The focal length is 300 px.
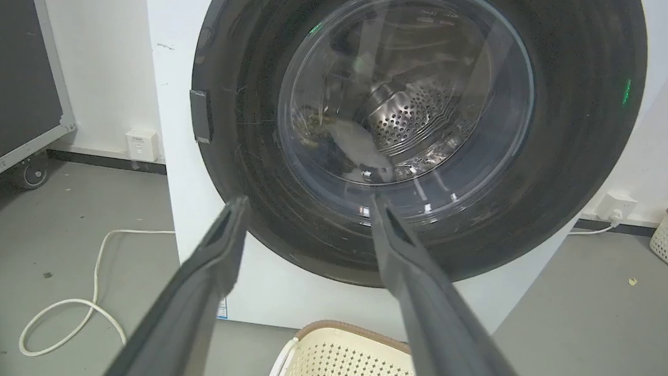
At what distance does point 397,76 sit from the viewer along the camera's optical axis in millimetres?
385

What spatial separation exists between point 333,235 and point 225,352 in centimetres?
35.0

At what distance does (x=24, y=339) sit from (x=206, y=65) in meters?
0.651

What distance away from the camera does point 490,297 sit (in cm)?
54.6

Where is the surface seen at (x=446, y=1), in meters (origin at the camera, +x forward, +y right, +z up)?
(0.324, 0.118, 0.198)

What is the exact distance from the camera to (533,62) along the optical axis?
34.4 centimetres

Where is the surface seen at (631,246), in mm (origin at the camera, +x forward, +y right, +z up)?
(1089, 1041, -206)

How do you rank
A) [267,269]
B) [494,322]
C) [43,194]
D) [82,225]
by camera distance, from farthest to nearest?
1. [43,194]
2. [82,225]
3. [494,322]
4. [267,269]

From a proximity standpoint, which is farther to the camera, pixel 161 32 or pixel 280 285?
pixel 280 285

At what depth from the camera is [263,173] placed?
0.396 meters

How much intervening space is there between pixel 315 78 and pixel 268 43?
0.243 feet

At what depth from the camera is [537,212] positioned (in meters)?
0.393

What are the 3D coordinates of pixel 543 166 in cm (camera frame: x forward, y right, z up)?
(36.9, 24.6, 2.5)

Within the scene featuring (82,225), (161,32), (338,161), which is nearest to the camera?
(161,32)

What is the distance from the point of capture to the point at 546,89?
0.346 m

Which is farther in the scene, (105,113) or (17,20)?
(105,113)

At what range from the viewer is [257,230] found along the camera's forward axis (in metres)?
0.425

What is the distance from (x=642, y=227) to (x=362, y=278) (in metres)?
1.323

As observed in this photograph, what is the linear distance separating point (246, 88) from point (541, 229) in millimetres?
405

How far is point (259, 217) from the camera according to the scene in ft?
1.358

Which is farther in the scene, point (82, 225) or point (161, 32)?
point (82, 225)

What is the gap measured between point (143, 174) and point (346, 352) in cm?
94.3

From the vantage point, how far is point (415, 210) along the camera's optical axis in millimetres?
462
